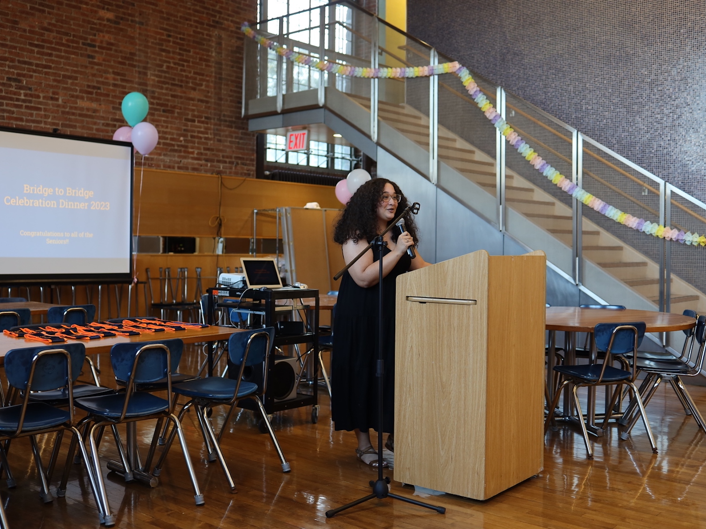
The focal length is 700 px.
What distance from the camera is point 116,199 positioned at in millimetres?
7689

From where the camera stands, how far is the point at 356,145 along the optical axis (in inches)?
367

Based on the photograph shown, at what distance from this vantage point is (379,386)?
3318 mm

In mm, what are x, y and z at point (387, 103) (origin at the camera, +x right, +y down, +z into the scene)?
(440, -2051, 8940)

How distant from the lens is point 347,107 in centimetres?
930

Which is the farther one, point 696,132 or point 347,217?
point 696,132

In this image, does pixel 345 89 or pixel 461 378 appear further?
pixel 345 89

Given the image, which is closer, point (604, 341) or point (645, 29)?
point (604, 341)

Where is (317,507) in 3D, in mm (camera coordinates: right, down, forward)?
(-175, 1183, 3417)

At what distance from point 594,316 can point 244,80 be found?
7.21m

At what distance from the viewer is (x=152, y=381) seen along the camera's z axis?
3489 millimetres

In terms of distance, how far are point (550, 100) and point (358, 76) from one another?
2821 millimetres

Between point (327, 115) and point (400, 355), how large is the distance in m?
6.50

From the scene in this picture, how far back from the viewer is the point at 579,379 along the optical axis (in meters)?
4.66

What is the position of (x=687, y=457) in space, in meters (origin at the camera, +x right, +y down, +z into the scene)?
(2.10, 1.21, 4.44)

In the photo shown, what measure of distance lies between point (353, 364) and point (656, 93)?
689cm

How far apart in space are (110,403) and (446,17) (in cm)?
936

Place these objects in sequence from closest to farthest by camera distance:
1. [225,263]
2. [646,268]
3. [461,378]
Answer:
[461,378] < [646,268] < [225,263]

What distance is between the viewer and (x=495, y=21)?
34.7 feet

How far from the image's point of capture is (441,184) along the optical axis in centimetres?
839

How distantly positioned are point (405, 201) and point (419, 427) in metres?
1.29

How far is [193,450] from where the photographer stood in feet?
14.5

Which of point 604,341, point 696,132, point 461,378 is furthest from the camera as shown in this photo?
point 696,132
